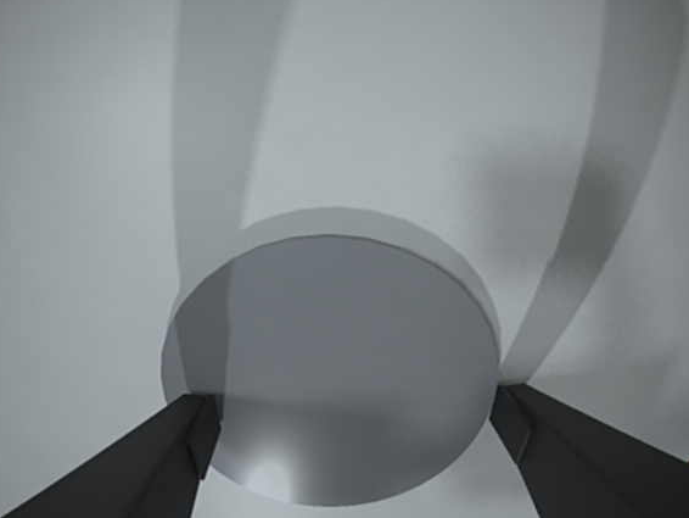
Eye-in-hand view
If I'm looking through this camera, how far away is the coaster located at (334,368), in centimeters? Approximately 8.6cm.
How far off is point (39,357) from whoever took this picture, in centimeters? Approximately 9.0cm.
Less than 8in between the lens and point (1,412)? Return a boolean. True
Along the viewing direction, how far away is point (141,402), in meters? Approximately 0.094m.
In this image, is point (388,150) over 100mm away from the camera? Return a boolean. False
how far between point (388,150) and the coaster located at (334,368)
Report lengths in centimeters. Approximately 5.4cm.
